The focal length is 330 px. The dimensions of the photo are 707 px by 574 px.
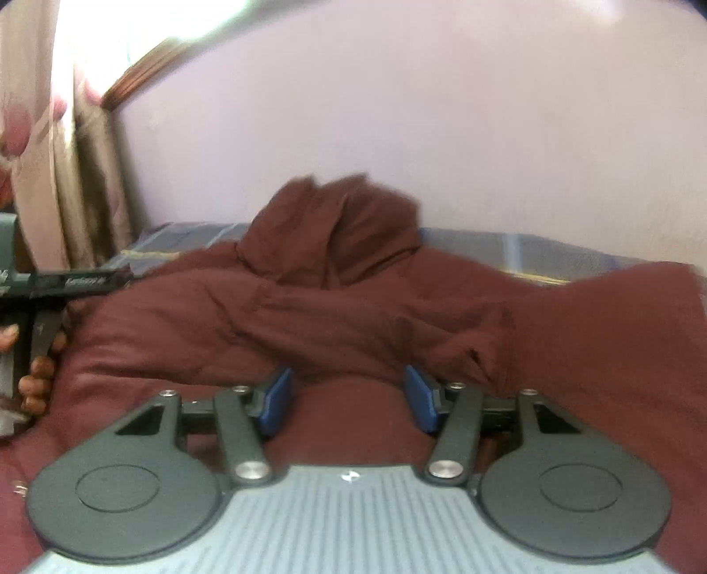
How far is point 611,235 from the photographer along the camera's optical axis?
0.271m

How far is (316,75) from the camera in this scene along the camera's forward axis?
351mm

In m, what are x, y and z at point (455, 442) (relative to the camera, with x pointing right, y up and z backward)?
(0.025, -0.033, -0.064)

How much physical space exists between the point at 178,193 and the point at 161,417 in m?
0.618

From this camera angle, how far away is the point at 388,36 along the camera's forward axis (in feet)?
0.942

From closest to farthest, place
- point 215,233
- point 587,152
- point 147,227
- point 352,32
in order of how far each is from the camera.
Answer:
point 587,152 < point 352,32 < point 215,233 < point 147,227

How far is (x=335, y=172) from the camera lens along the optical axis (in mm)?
410

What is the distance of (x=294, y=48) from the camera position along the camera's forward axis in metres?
0.339

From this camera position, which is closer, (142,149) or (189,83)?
(189,83)

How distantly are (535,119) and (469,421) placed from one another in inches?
13.17

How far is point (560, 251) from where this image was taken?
0.307 m

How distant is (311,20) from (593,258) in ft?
1.462

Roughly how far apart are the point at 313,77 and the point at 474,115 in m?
0.208

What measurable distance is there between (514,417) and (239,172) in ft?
1.677

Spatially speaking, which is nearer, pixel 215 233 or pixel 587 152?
pixel 587 152

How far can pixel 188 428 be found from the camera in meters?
0.080

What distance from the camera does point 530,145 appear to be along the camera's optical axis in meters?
0.281

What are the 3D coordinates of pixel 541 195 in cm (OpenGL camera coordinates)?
(22.0, 10.7, -30.0)

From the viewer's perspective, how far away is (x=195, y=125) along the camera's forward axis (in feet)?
1.557

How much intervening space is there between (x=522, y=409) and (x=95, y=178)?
834 millimetres

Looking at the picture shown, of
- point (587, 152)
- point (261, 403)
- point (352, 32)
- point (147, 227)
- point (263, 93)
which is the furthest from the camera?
point (147, 227)

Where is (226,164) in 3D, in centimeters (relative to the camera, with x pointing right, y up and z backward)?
(-19.1, 21.2, -48.6)
